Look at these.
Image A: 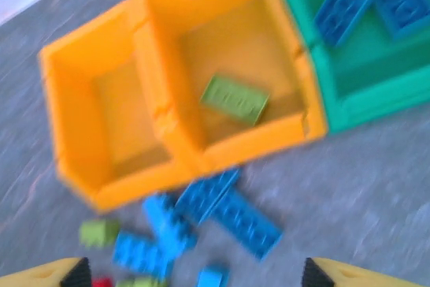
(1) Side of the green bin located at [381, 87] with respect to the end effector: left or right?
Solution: right
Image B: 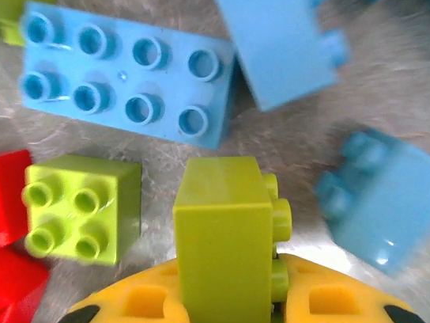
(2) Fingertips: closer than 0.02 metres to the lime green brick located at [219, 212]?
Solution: no
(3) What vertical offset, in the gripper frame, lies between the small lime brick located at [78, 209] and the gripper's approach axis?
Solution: up 0.014 metres
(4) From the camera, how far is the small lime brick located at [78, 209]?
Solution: about 0.097 metres
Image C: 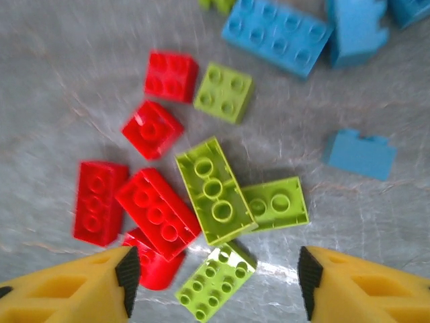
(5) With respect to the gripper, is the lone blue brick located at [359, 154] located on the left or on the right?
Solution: right
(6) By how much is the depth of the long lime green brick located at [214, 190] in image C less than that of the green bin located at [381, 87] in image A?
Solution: 0.058 metres
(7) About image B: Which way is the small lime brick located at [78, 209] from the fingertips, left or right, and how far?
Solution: left 0.051 metres
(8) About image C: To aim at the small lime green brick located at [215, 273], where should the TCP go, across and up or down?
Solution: left 0.002 metres; down 0.087 metres
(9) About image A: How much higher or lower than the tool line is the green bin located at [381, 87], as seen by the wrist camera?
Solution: up 0.017 metres
